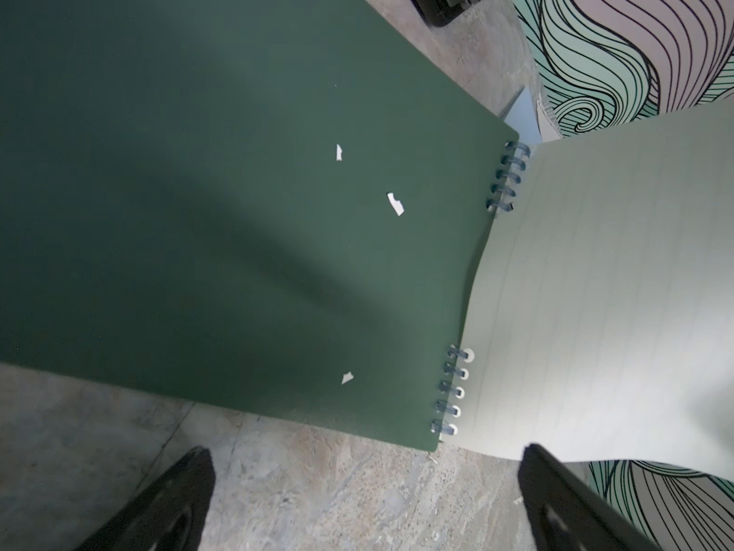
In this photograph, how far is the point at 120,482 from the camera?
3.35 inches

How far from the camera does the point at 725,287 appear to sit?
0.422 feet

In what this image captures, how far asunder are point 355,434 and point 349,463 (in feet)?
0.038

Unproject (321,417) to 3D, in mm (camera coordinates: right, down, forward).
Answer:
(-20, 59, 135)

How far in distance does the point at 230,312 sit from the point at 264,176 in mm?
52

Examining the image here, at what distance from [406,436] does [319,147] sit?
0.150 metres

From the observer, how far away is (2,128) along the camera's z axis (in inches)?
2.99

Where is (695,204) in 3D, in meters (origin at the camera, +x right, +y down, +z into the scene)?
(0.151, -0.030, 0.142)

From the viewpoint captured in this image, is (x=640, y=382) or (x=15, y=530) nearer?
(x=15, y=530)

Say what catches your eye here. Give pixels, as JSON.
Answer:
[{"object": "rings", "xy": [450, 389]}]

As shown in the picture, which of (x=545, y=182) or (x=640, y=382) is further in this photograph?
(x=545, y=182)

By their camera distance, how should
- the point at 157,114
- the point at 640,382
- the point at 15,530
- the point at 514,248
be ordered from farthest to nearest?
the point at 514,248 > the point at 640,382 > the point at 157,114 > the point at 15,530

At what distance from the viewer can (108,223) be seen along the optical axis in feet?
0.292

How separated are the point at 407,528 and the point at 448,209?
0.579 ft

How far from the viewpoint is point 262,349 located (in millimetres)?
118

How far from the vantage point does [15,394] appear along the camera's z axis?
0.073 m

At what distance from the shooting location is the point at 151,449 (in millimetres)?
91

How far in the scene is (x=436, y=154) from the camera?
0.200 metres
